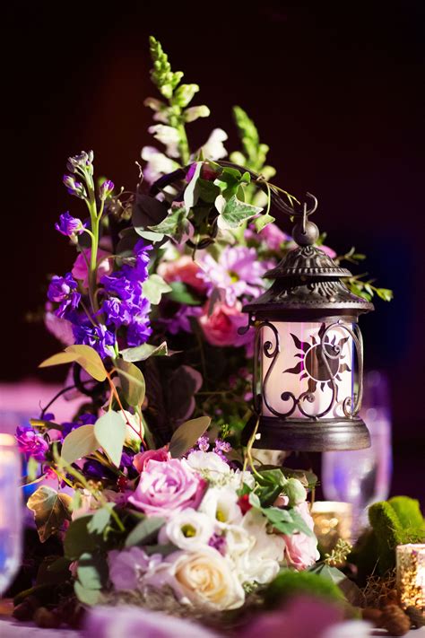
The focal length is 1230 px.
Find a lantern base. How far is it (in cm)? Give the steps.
Position in the image: (309, 434)
Edges: (243, 433), (369, 435)
Size in the image = sqrt((369 - 243)^2 + (435 - 433)^2) = 126 px
Physical size: about 12.3 cm
Depth = focal length * physical size / size in the image = 1230 * 12.3 / 126 = 120.1 cm
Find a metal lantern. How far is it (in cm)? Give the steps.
Position in the image: (307, 352)
Edges: (311, 196), (311, 450)
Size in the image = 450 - 196 = 254 px
Physical size: about 25.0 cm
Depth = focal length * physical size / size in the image = 1230 * 25.0 / 254 = 121.1 cm
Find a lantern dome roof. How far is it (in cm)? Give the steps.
Position in the image: (308, 286)
Edges: (246, 304), (372, 304)
Size in the image = 372 - 246 = 126 px
Physical size: about 12.4 cm
Depth = focal length * physical size / size in the image = 1230 * 12.4 / 126 = 121.0 cm
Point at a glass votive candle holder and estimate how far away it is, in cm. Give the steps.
Position in the image: (332, 522)
Edges: (331, 551), (333, 501)
Size in the image = sqrt((333 - 331)^2 + (551 - 501)^2) = 50 px
Physical size: about 5.2 cm
Depth = focal length * physical size / size in the image = 1230 * 5.2 / 50 = 127.9 cm
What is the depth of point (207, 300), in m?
1.43
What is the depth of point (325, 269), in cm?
120.7
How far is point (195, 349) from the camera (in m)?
1.44
